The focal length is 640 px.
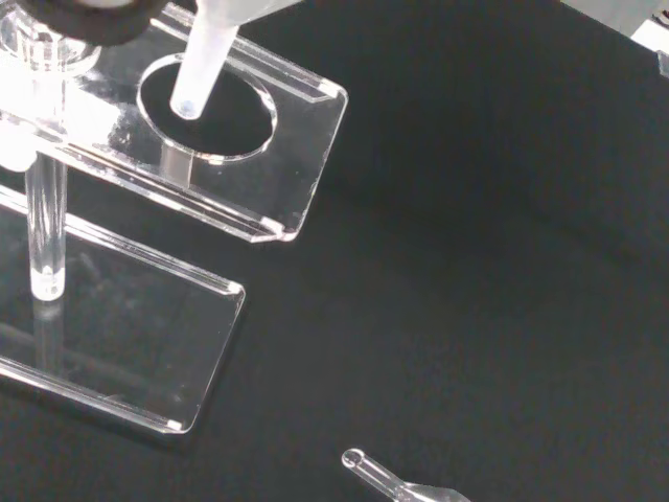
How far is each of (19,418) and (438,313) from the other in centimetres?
26.3

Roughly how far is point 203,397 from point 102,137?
194mm

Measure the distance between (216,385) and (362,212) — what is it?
0.563 ft

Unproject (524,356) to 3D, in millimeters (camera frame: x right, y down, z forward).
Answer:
(132, 74, 452)

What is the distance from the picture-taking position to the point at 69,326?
351 millimetres

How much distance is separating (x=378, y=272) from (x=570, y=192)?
22.3cm

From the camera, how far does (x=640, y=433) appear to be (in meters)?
0.454

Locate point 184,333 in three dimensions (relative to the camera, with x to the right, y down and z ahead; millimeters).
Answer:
(-89, 47, 372)

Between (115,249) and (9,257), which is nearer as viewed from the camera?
(9,257)

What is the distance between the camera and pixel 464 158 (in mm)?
540

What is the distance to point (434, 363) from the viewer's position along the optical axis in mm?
423

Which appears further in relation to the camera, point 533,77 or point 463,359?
point 533,77

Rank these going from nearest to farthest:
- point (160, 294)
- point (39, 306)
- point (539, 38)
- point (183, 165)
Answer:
point (183, 165) < point (39, 306) < point (160, 294) < point (539, 38)

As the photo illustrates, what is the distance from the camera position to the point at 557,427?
1.416 feet

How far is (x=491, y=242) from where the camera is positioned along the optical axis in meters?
0.500

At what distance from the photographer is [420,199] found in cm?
49.6

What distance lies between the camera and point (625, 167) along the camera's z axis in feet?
2.017

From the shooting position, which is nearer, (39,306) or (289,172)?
(289,172)

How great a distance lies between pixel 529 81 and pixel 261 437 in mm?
452

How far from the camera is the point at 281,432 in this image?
0.362 meters

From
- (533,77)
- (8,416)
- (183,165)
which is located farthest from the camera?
(533,77)

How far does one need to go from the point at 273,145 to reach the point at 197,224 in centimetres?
20.5

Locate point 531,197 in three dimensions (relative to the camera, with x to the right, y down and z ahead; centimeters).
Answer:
(16.5, -4.7, 54.4)
